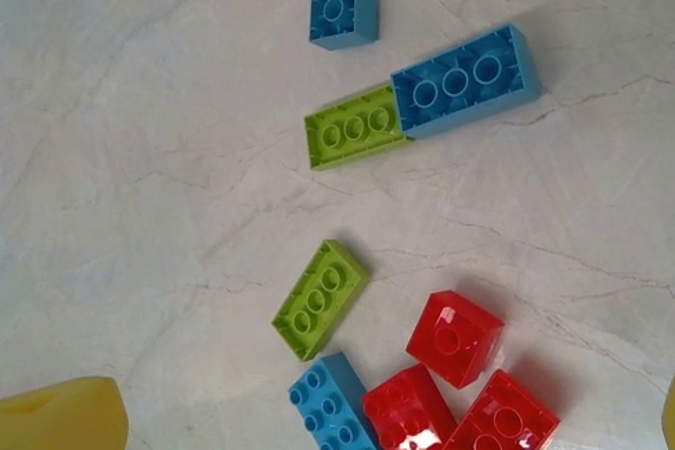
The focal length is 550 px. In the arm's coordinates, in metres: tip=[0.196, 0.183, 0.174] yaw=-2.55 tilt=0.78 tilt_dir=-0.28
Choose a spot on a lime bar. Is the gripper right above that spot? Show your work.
Lime bar: at (356, 128)
Spot straight below the gripper: (598, 314)
Gap right in the image ≈ -0.119 m
Gap up in the image ≈ 0.096 m
Image right, in the arm's axes = (cos(yaw), sin(yaw)) = (cos(-2.55), sin(-2.55)) = (-0.830, -0.558)
Image up, in the arm's axes = (-sin(yaw), cos(yaw)) = (0.558, -0.830)
Move = gap right * image right + gap up * image up = -0.119 * (-0.830, -0.558) + 0.096 * (0.558, -0.830) = (0.152, -0.013) m
New position = tip + move = (0.196, 0.183) + (0.152, -0.013) = (0.348, 0.170) m
Distance to move = sqrt(0.152^2 + (-0.013)^2) = 0.153 m
Lined up (within 0.02 m)? 0.153 >= 0.02, so no
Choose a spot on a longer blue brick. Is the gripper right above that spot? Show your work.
Longer blue brick: at (466, 83)
Spot straight below the gripper: (598, 314)
Gap right in the image ≈ -0.047 m
Gap up in the image ≈ 0.103 m
Image right, in the arm's axes = (cos(yaw), sin(yaw)) = (cos(-2.55), sin(-2.55)) = (-0.830, -0.558)
Image up, in the arm's axes = (-sin(yaw), cos(yaw)) = (0.558, -0.830)
Move = gap right * image right + gap up * image up = -0.047 * (-0.830, -0.558) + 0.103 * (0.558, -0.830) = (0.096, -0.059) m
New position = tip + move = (0.196, 0.183) + (0.096, -0.059) = (0.292, 0.124) m
Distance to move = sqrt(0.096^2 + (-0.059)^2) = 0.113 m
Lined up (within 0.02 m)? 0.113 >= 0.02, so no
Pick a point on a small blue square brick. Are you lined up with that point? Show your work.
Small blue square brick: at (345, 10)
Spot straight below the gripper: (598, 314)
Gap right in the image ≈ -0.115 m
Gap up in the image ≈ 0.155 m
Image right, in the arm's axes = (cos(yaw), sin(yaw)) = (cos(-2.55), sin(-2.55)) = (-0.830, -0.558)
Image up, in the arm's axes = (-sin(yaw), cos(yaw)) = (0.558, -0.830)
Move = gap right * image right + gap up * image up = -0.115 * (-0.830, -0.558) + 0.155 * (0.558, -0.830) = (0.182, -0.064) m
New position = tip + move = (0.196, 0.183) + (0.182, -0.064) = (0.378, 0.119) m
Distance to move = sqrt(0.182^2 + (-0.064)^2) = 0.193 m
Lined up (within 0.02 m)? 0.193 >= 0.02, so no
